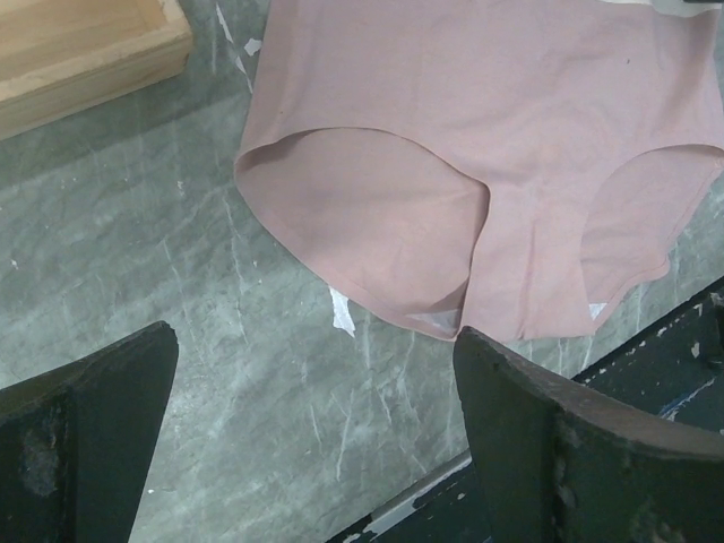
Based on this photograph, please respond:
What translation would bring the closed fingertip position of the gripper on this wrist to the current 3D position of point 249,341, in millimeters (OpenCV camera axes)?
(-41, 16, 93)

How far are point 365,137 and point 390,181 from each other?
2.7 centimetres

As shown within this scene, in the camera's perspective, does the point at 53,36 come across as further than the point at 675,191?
No

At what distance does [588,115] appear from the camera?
31.3 centimetres

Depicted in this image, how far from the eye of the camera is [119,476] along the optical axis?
10.6cm

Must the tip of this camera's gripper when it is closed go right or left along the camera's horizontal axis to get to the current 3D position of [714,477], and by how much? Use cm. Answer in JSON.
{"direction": "right", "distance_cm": 5.0}

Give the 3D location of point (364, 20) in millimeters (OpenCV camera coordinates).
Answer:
(1, -127, 247)

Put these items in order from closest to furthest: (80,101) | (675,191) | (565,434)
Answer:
(565,434) → (80,101) → (675,191)

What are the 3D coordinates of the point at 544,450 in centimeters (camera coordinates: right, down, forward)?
(3.2, 3.1, 8.7)

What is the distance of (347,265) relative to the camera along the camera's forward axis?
0.26m

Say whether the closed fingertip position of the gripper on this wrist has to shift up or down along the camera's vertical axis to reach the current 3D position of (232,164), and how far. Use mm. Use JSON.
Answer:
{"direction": "up", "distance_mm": 69}

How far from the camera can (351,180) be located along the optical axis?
25.4 centimetres

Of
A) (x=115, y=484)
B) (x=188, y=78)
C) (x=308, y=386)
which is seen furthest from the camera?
(x=308, y=386)

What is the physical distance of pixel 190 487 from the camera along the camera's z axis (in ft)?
0.78

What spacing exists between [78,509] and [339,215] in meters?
0.18

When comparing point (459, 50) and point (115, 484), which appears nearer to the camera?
point (115, 484)

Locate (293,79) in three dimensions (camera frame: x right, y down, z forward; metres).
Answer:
(-0.033, -0.093, 0.236)

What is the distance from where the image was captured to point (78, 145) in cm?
20.1

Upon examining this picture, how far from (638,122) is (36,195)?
35.2 cm

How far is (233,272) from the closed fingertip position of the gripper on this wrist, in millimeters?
100

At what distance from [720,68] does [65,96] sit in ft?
1.36

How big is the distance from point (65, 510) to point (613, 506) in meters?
0.09

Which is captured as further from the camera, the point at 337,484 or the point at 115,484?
the point at 337,484

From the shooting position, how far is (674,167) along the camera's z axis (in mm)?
350

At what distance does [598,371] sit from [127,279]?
305 mm

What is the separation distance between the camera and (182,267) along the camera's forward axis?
0.736ft

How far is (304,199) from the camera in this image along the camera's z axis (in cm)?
24.5
